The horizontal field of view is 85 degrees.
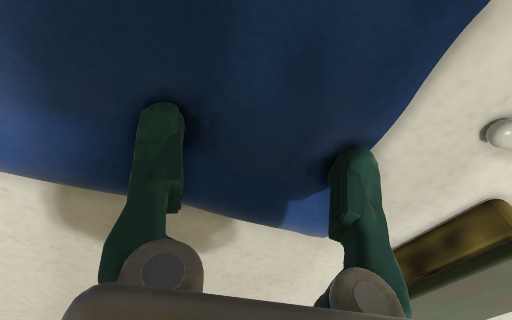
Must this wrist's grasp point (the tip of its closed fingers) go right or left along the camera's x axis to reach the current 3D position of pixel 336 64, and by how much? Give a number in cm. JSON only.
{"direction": "right", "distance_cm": 2.5}

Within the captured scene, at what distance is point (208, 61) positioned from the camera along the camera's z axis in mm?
97

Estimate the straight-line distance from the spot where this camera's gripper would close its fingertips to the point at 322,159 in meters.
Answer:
0.029

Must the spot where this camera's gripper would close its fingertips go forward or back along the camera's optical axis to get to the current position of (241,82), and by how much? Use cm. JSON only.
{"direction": "back", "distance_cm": 2.1}

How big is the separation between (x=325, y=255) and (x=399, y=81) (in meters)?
0.129

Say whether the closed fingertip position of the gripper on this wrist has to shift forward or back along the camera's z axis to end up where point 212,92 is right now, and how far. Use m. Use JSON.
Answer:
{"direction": "back", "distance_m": 0.018}

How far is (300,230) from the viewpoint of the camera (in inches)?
5.83

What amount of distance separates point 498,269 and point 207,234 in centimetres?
15.5

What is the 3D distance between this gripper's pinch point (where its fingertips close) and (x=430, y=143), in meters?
0.079

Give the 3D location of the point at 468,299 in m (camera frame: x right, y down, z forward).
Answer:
(0.121, 0.079, 0.160)

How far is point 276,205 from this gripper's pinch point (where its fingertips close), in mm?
33

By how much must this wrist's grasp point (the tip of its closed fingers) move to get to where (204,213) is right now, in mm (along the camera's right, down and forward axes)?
(-32, 37, 39)

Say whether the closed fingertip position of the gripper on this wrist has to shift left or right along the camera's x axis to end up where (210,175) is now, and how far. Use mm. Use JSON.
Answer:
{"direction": "left", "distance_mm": 23}

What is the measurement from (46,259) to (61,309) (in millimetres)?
81

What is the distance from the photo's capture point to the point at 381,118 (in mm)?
109

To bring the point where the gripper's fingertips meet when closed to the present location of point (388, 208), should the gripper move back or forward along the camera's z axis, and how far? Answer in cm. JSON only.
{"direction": "forward", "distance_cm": 3.6}

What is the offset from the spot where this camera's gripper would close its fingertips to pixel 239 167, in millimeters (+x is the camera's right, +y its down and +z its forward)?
(-10, 10, 5)

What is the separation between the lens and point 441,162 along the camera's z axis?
0.138 m

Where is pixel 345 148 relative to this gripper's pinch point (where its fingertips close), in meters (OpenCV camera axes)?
(0.037, 0.001, 0.001)

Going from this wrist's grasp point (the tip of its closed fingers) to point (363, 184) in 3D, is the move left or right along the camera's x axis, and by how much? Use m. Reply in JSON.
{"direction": "right", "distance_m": 0.038}
